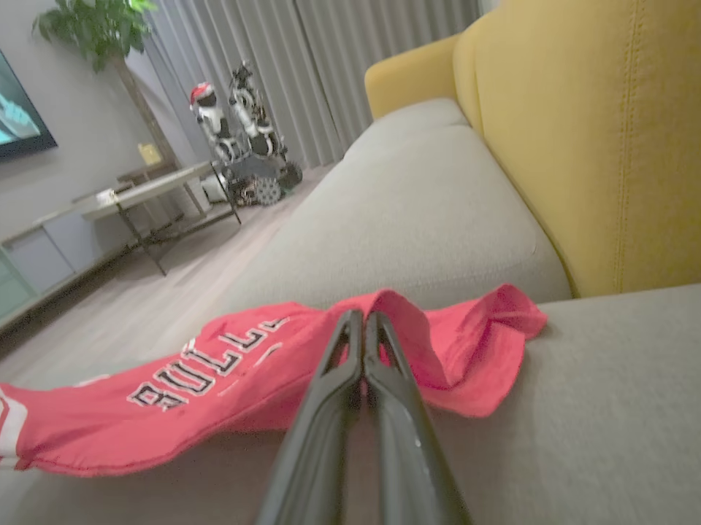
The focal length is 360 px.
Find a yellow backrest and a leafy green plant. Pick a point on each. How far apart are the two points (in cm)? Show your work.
Yellow backrest: pixel (647, 103), depth ≈ 31.0 cm
Leafy green plant: pixel (101, 26), depth ≈ 254.0 cm
Offset across the image ≈ 281.1 cm
Depth offset = 254.0 - 31.0 = 223.0 cm
Total distance = √(offset across the image² + depth offset²) = √(281.1² + 223.0²) = 358.8 cm
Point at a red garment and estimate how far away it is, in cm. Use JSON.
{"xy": [108, 427], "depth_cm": 24.9}
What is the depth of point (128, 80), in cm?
283.4
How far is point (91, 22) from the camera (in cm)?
246.8
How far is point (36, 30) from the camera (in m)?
2.361
